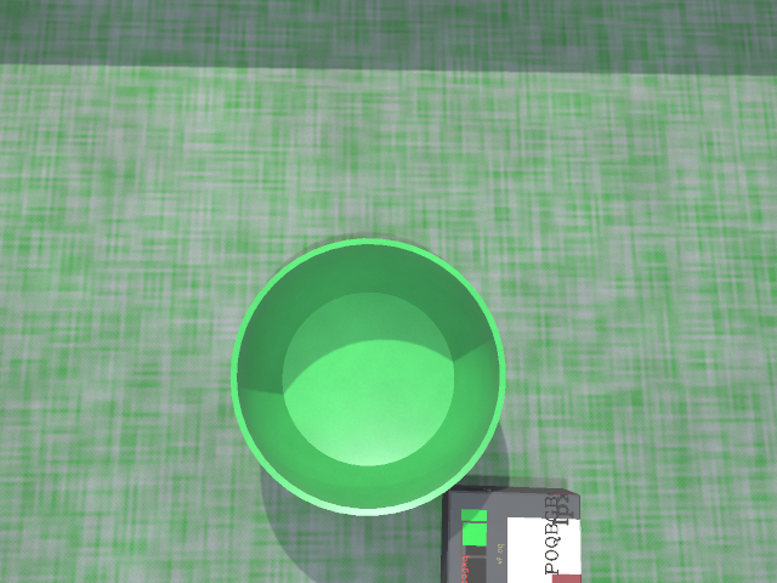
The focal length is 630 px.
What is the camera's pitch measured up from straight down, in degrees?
11 degrees
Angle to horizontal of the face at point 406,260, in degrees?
80 degrees
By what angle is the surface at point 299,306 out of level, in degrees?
66 degrees
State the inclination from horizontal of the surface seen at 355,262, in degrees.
74 degrees
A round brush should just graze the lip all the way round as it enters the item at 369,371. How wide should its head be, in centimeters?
10.2 cm
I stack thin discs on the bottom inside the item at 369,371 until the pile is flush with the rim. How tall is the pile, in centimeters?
4.1 cm
